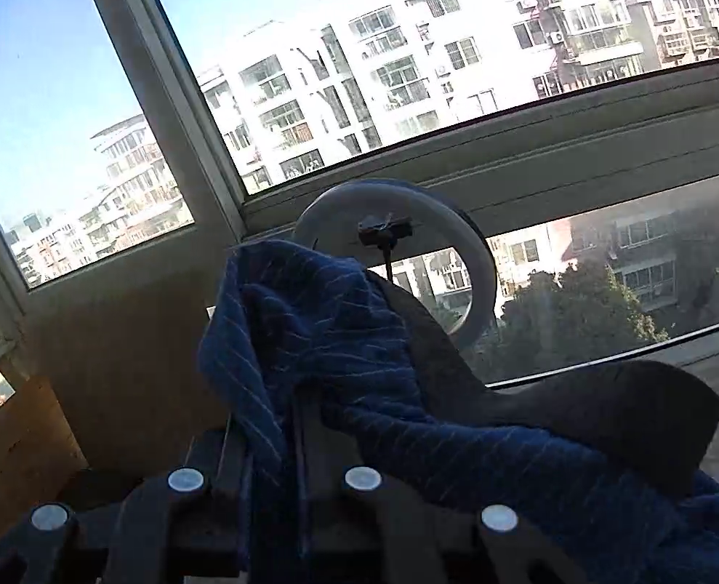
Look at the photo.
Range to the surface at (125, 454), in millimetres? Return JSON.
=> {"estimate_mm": 845}
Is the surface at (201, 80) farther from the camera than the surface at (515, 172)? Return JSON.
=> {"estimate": true}
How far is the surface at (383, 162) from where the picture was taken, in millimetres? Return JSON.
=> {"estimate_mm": 602}
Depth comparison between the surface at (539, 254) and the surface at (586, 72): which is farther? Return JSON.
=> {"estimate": "surface at (539, 254)"}
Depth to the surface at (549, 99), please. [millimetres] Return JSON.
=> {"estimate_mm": 543}
